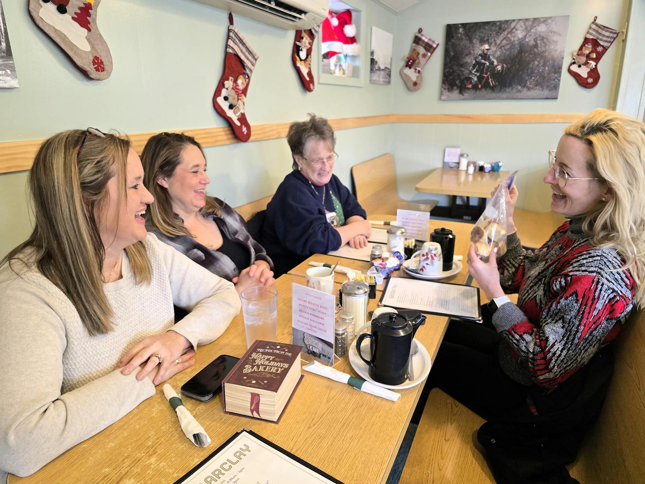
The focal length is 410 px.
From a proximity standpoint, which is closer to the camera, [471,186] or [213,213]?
[213,213]

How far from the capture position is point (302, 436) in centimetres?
79

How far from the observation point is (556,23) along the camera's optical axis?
3.68 meters

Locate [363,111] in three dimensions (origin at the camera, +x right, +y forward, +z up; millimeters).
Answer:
(377, 3770, 1213)

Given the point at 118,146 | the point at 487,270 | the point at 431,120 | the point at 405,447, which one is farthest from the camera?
the point at 431,120

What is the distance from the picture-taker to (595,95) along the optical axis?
3.74 meters

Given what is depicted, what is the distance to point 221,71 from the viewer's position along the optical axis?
6.86ft

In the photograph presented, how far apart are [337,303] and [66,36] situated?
1.29m

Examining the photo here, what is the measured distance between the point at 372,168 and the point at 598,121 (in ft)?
9.35

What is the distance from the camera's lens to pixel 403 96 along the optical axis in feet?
14.5

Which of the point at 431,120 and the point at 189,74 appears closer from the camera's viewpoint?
the point at 189,74

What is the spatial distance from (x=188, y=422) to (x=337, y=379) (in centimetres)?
33

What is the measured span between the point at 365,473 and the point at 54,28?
161cm

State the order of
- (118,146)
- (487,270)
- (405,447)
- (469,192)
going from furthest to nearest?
1. (469,192)
2. (405,447)
3. (487,270)
4. (118,146)

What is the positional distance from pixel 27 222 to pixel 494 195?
170cm

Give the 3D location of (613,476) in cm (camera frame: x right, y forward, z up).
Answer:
(67, 94, -54)

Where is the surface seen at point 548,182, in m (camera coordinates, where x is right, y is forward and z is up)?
(0.74, 1.32, 0.19)

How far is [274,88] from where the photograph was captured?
8.29ft

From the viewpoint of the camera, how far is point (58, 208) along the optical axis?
90 centimetres

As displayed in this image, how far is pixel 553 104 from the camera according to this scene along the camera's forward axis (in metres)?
3.88

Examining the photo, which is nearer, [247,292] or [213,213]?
[247,292]

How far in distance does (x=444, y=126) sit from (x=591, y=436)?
12.2 feet

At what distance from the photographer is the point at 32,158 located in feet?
4.46
